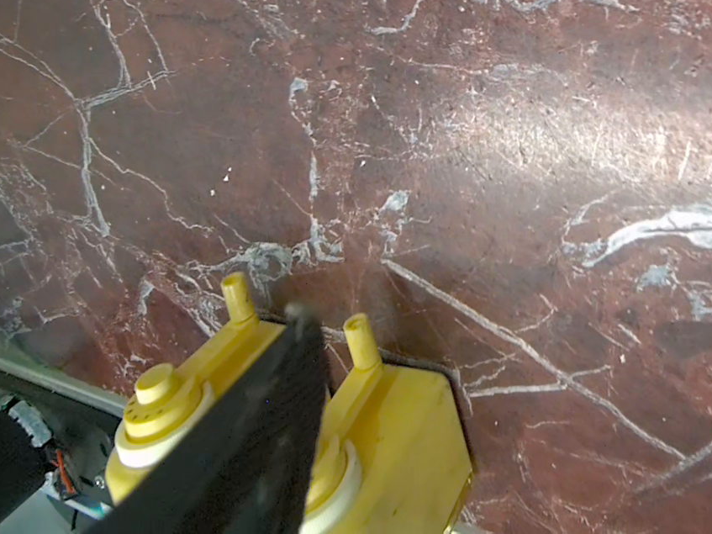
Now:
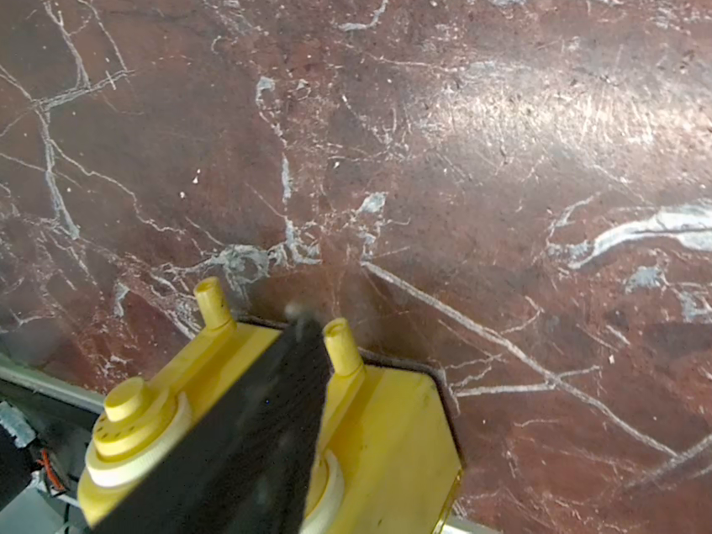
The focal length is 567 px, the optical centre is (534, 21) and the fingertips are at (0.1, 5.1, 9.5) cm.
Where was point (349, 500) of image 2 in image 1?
[365, 489]
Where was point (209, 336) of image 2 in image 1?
[234, 329]
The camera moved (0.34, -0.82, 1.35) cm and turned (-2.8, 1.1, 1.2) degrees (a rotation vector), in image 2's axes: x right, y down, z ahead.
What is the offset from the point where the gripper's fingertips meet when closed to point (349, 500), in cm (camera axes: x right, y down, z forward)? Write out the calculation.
Same point in image 1: (365, 489)
Lens distortion: small
Without the rotation = (365, 489) rotated by (2.8, -1.1, -1.2) degrees = (369, 450)
Parallax in y = 450 - 500 = -50 px
Pixels from centre = 450 - 21 = 429 px
Depth = (focal length * move down - pixels from centre * move ahead) / parallax = (567 * (-0.82) - 429 * 1.35) / (-50) = (-464.94 - 579.15) / (-50) = -1044.09 / (-50) = 20.9 cm
Right of the camera ≈ -6.8 cm
Down from the camera ≈ 16.5 cm
From the fingertips = (right, down, depth) - fingertips = (-6.8, 16.5, 20.9) - (0.1, 5.1, 9.5) = (-6.9, 11.4, 11.4) cm
Would closing now pinch that exact spot? no
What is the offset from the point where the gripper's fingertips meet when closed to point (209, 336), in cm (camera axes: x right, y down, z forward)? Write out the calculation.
Same point in image 1: (234, 329)
Lens distortion: small
Without the rotation = (234, 329) rotated by (2.8, -1.1, -1.2) degrees = (234, 303)
Parallax in y = 303 - 336 = -33 px
Pixels from centre = 303 - 21 = 282 px
Depth = (focal length * move down - pixels from centre * move ahead) / parallax = (567 * (-0.82) - 282 * 1.35) / (-33) = (-464.94 - 380.7) / (-33) = -845.64 / (-33) = 25.6 cm
Right of the camera ≈ -14.7 cm
Down from the camera ≈ 13.3 cm
From the fingertips = (right, down, depth) - fingertips = (-14.7, 13.3, 25.6) - (0.1, 5.1, 9.5) = (-14.8, 8.2, 16.1) cm
Would closing now pinch that exact spot? no
